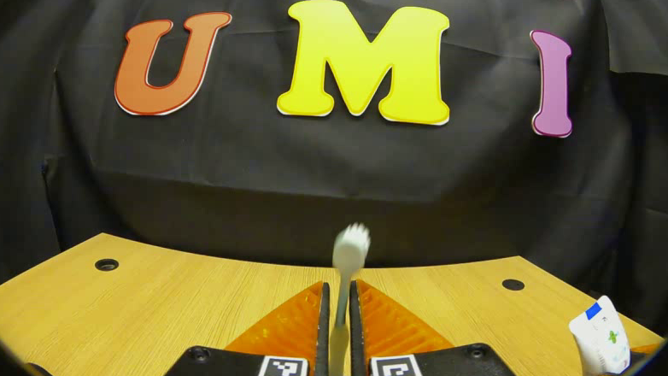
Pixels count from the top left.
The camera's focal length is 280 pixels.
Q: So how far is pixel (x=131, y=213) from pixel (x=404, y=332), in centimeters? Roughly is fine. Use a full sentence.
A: A string stretched from pixel (x=131, y=213) to pixel (x=404, y=332) would measure 63 centimeters.
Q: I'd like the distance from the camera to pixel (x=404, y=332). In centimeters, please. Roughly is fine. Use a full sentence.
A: Along the camera's viewing axis, pixel (x=404, y=332) is 9 centimeters out.
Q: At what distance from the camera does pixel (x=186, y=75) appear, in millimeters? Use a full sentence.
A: Looking through the camera, pixel (x=186, y=75) is about 455 millimeters away.
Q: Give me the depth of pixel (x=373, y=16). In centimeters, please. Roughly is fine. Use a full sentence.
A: The camera is separated from pixel (x=373, y=16) by 45 centimeters.
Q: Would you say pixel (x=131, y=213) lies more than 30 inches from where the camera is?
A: No
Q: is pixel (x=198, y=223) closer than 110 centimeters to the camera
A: Yes
